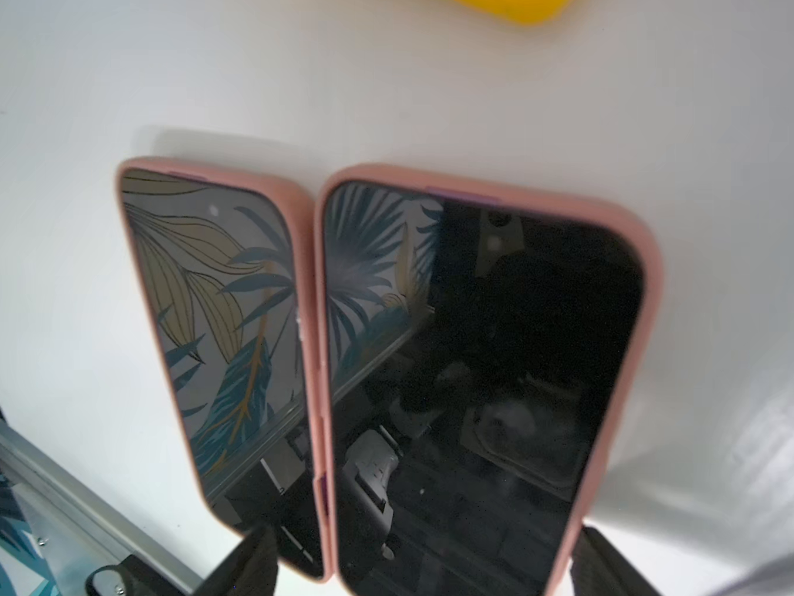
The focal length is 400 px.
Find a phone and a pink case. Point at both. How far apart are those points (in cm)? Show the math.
Phone: pixel (487, 291), depth ~ 8.0 cm
Pink case: pixel (632, 232), depth ~ 7.1 cm
Offset across the image ~ 2.6 cm
Depth offset = 8.0 - 7.1 = 0.9 cm
Straight-line distance = sqrt(offset across the image**2 + depth offset**2) = sqrt(2.6**2 + 0.9**2) = 2.8 cm
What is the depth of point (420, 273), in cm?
8.6
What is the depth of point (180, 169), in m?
0.106
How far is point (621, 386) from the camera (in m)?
0.076
